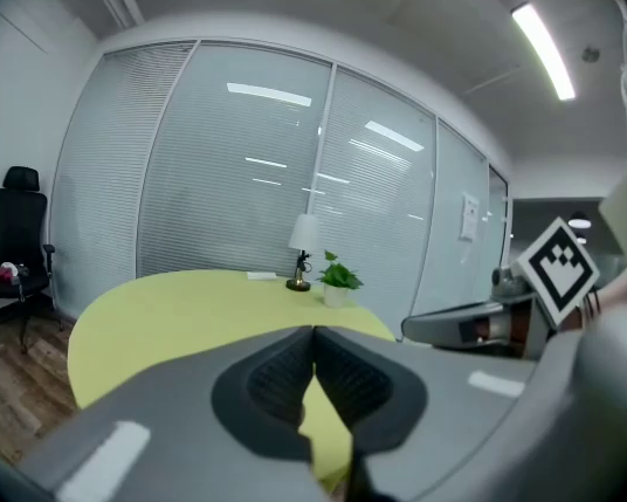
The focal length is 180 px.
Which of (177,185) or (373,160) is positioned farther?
(373,160)

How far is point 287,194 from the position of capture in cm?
104.7

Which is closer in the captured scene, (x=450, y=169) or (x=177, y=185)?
(x=177, y=185)

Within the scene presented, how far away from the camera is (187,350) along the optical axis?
31.0 cm

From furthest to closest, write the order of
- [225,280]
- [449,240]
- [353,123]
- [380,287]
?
[449,240]
[380,287]
[353,123]
[225,280]

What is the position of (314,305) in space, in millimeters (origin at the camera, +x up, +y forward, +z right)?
(-226, 709, 3)

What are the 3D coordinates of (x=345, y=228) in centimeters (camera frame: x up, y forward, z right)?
(15.0, 117.8, 21.9)

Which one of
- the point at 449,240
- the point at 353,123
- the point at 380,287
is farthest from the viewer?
the point at 449,240

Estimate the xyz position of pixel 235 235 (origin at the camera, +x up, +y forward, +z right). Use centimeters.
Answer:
(8.8, 100.1, -46.8)

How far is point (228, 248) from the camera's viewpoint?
100.1 centimetres

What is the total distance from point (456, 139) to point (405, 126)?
2.675ft

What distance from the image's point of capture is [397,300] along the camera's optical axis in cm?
140.1

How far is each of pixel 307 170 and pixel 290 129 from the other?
0.982 ft

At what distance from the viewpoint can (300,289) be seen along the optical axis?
861mm

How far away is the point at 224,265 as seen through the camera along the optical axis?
100.7 centimetres

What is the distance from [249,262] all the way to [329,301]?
579mm

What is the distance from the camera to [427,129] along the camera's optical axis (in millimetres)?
1273

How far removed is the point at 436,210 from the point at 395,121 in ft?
2.81

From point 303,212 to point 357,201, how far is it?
0.39 metres

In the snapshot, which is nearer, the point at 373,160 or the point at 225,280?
the point at 225,280

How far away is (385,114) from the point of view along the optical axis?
1.14 m

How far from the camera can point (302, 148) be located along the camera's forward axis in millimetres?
1026

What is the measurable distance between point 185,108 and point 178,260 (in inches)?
39.27
